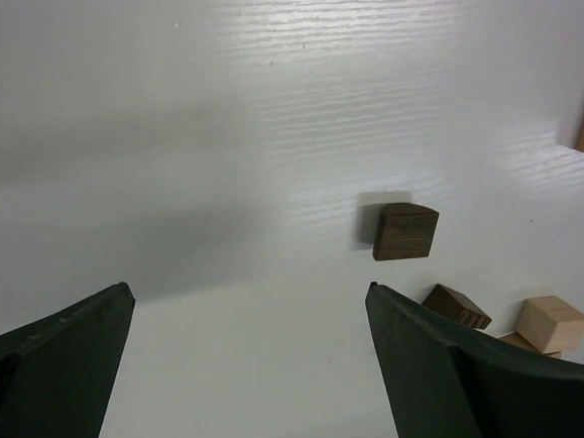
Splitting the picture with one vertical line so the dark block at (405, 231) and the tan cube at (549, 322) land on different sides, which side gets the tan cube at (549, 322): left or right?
right
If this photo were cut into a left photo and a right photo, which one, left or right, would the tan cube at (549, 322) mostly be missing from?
left
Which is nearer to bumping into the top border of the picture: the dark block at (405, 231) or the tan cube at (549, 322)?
the dark block
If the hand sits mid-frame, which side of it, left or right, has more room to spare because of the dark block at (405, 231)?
left
